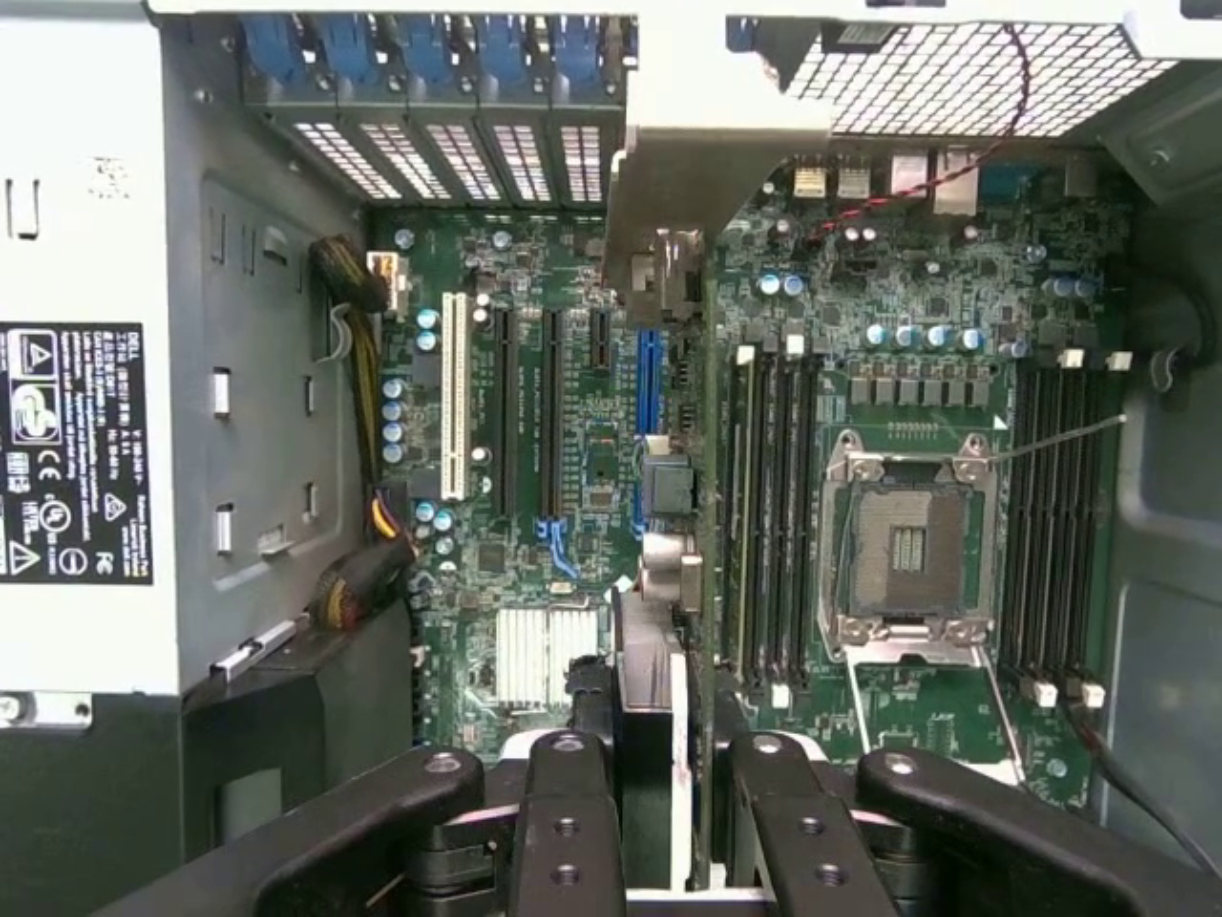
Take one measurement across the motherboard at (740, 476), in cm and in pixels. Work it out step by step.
Physical span ≈ 31.7 cm
Edges: (382, 467), (1111, 486)
Span in the image = √((1111 − 382)² + (486 − 467)²) = 729 px
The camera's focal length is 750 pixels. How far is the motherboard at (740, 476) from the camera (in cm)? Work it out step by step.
Distance from the camera = focal length × physical span / span in the image = 750 × 31.7 / 729 = 32.6 cm
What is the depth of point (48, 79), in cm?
17.5
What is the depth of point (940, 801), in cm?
9.3
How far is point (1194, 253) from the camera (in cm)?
28.6
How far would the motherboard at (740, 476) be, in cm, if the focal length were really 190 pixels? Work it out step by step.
Distance from the camera = focal length × physical span / span in the image = 190 × 31.7 / 729 = 8.3 cm
